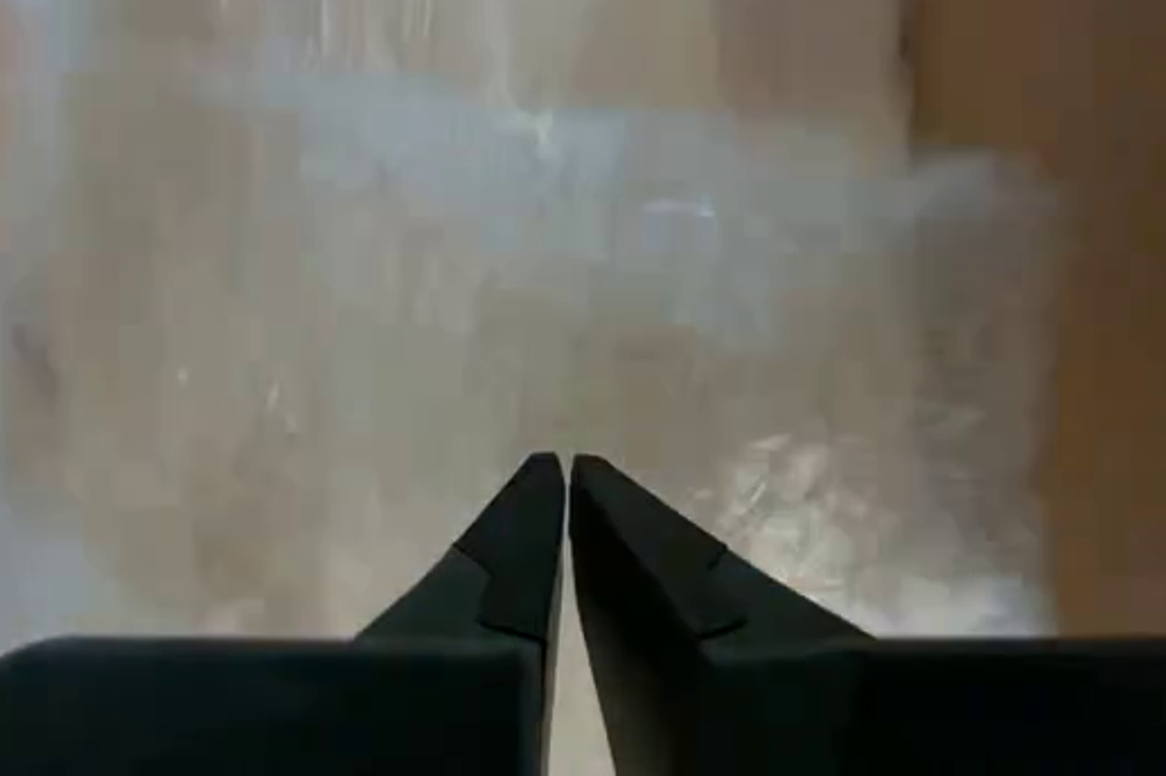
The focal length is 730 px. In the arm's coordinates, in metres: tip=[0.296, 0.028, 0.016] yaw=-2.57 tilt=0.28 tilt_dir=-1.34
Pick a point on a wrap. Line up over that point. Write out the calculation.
Wrap: at (540, 348)
Where the gripper would land: (561, 459)
Offset right in the image ≈ -0.004 m
Offset up in the image ≈ 0.020 m
Image right, in the arm's axes = (cos(yaw), sin(yaw)) = (cos(-2.57), sin(-2.57)) = (-0.841, -0.541)
Image up, in the arm's axes = (-sin(yaw), cos(yaw)) = (0.541, -0.841)
Move = offset right × image right + offset up × image up = -0.004 × (-0.841, -0.541) + 0.020 × (0.541, -0.841) = (0.014, -0.015) m
Goal = tip + move = (0.296, 0.028) + (0.014, -0.015) = (0.310, 0.013) m
Length of the move = √(0.014² + (-0.015)²) = 0.021 m
Lined up before the move (within 0.02 m)? 0.021 ≥ 0.02, so no
